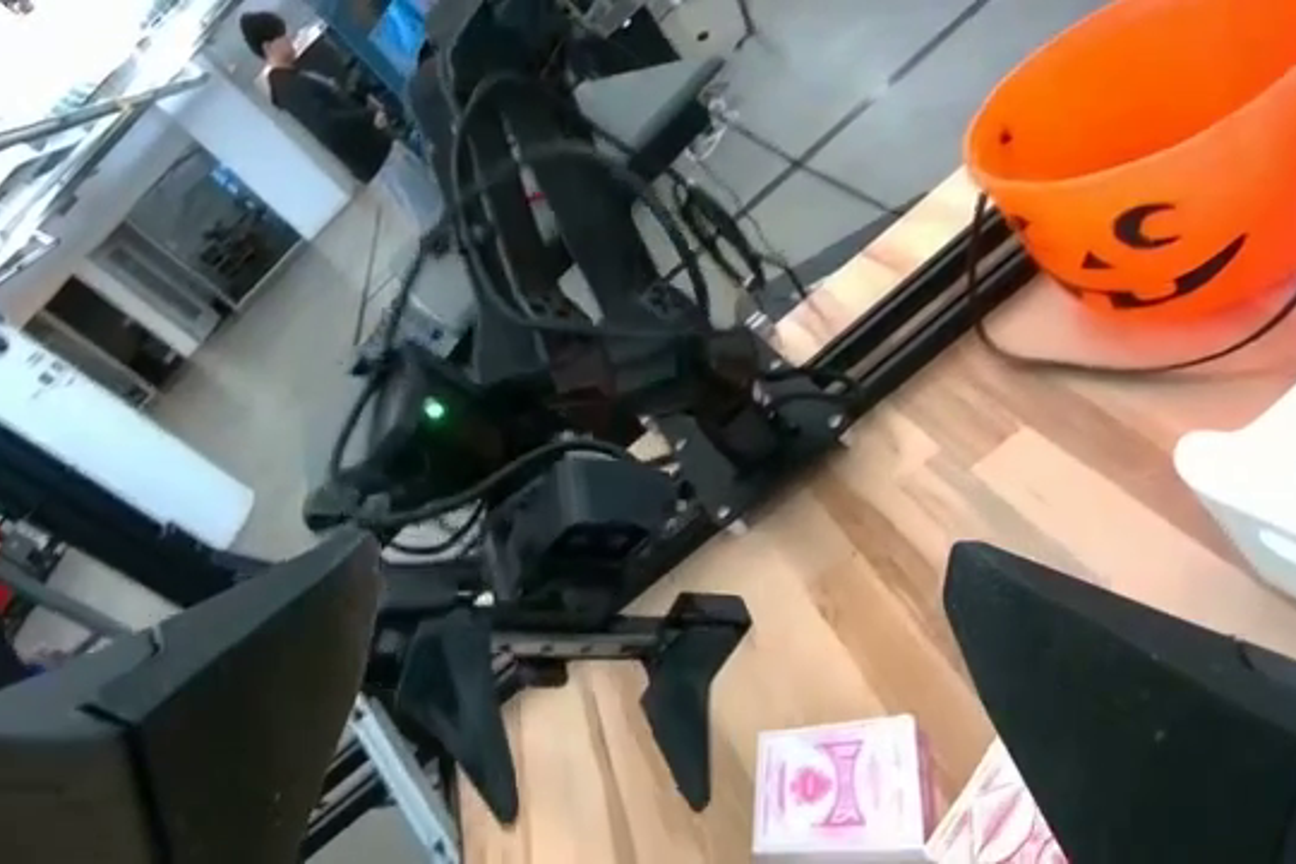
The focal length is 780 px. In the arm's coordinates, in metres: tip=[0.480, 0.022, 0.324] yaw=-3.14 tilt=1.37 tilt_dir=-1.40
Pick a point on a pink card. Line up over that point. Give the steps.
Pink card: at (841, 807)
Where the gripper would land: below the picture
Error right in the picture ≈ -0.110 m
Error up in the picture ≈ 0.135 m
Picture right, in the arm's axes = (cos(yaw), sin(yaw)) = (cos(-3.14), sin(-3.14)) = (-1.000, -0.002)
Picture up, in the arm's axes = (-sin(yaw), cos(yaw)) = (0.002, -1.000)
Move = error right × picture right + error up × picture up = -0.110 × (-1.000, -0.002) + 0.135 × (0.002, -1.000) = (0.110, -0.135) m
New position = tip + move = (0.480, 0.022) + (0.110, -0.135) = (0.590, -0.113) m
Length of the move = √(0.110² + (-0.135)²) = 0.174 m
Lined up before the move (within 0.02 m)? 0.174 ≥ 0.02, so no
